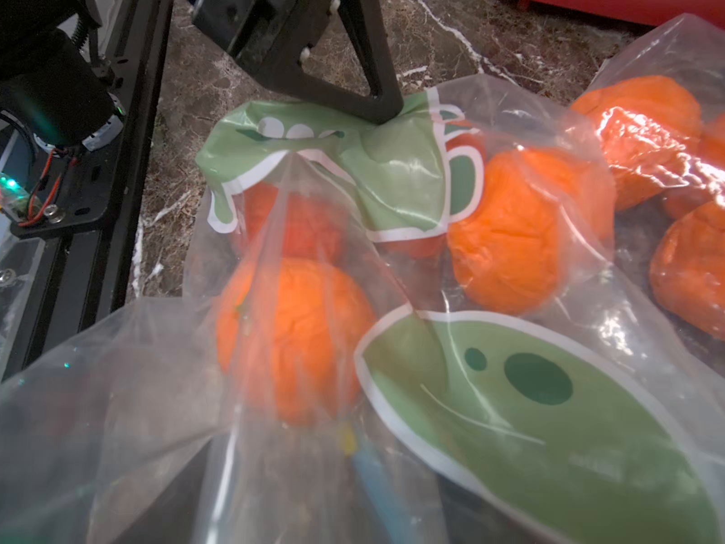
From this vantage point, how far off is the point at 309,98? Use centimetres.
14.2

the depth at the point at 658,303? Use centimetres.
17.7

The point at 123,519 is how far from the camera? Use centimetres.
13.6

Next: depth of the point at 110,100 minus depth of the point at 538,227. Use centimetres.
9.0

